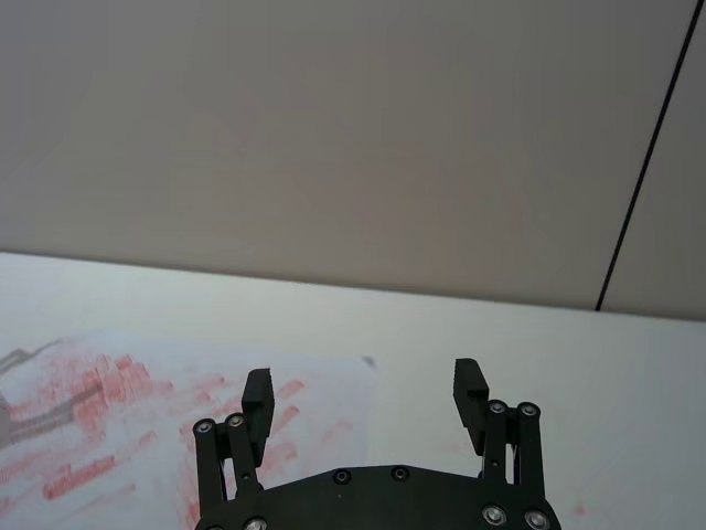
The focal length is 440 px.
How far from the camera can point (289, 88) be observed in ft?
1.32

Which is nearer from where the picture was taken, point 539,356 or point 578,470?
point 578,470

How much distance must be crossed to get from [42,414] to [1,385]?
54mm

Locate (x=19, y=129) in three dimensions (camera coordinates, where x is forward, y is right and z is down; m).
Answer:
(0.460, -0.360, -0.145)

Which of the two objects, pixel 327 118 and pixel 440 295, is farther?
pixel 440 295

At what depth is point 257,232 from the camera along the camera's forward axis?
0.48 meters

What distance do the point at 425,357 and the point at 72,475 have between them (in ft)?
0.90

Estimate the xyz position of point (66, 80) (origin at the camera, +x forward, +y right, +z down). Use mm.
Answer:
(428, -288, -184)

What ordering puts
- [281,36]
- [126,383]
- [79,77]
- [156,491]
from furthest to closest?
[79,77]
[281,36]
[126,383]
[156,491]

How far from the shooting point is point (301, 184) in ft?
1.46

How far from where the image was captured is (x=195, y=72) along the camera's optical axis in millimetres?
406

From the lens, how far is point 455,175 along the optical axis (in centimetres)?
42.0

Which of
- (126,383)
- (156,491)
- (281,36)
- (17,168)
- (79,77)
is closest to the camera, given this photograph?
(156,491)

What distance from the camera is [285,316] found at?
16.93 inches

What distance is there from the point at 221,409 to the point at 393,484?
0.26 metres

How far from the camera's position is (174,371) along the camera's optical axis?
0.36 m

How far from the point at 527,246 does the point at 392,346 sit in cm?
17.8

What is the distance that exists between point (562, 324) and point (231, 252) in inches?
14.21

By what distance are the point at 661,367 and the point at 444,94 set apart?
310 mm

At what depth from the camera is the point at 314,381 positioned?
0.36 metres

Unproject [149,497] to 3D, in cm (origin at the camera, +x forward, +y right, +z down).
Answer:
(27.4, -13.1, 14.8)

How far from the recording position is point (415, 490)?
106 mm
